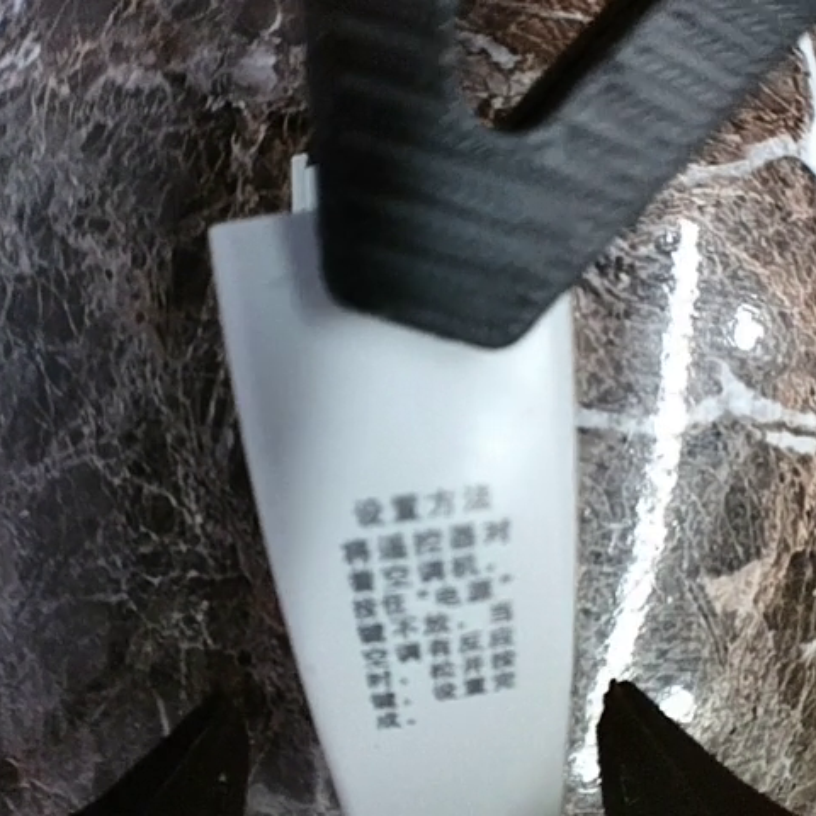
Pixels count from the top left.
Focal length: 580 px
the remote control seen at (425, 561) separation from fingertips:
59 millimeters
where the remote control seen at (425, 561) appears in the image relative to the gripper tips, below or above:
above
